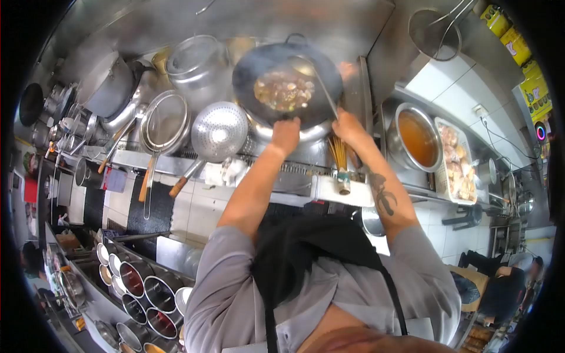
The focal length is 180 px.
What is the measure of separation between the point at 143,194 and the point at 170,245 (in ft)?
2.738

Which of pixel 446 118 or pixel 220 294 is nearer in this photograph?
pixel 220 294

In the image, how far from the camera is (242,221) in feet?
1.152

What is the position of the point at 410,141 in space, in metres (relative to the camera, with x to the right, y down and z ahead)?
(0.616, -0.186, 0.711)

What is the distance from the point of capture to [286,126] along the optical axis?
19.88 inches

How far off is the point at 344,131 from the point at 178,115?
27.02 inches

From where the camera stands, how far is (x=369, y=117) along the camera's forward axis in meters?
0.803

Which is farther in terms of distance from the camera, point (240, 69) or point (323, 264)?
point (240, 69)

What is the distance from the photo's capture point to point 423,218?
176.4 centimetres

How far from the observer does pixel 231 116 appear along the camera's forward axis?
732mm

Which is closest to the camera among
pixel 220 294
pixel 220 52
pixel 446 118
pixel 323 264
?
pixel 220 294

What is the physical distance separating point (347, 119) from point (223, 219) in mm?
382

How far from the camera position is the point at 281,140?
472 mm

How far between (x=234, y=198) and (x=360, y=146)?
316 mm

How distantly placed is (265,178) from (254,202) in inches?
2.67

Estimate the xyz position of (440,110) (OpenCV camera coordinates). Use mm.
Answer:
(756, -335, 576)

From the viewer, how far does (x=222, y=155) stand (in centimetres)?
70.8

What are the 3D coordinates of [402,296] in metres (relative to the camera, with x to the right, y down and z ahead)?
(0.157, 0.155, 0.164)

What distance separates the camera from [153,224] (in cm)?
133.6

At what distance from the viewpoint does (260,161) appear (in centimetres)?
44.4

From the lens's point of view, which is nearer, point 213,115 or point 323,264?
point 323,264

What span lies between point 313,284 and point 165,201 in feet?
5.468

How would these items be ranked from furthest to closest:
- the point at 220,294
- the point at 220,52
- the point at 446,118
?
the point at 220,52 > the point at 446,118 > the point at 220,294
